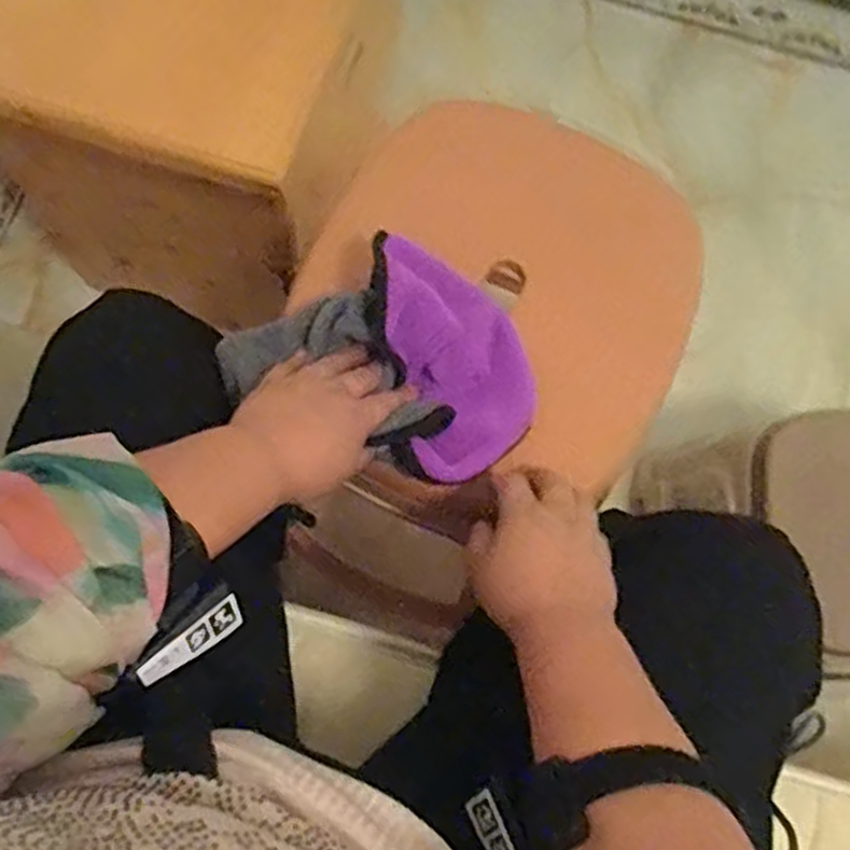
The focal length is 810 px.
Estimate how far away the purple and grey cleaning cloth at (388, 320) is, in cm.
54.8
